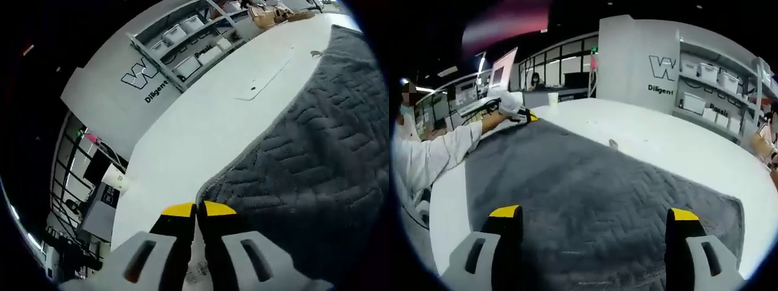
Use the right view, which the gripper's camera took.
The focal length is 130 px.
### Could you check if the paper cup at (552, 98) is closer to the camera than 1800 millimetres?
Yes

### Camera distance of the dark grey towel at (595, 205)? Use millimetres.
169

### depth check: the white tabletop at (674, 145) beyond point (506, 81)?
No

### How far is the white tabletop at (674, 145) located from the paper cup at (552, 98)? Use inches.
28.6

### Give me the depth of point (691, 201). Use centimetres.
15.6

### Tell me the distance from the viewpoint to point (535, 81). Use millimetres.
2711

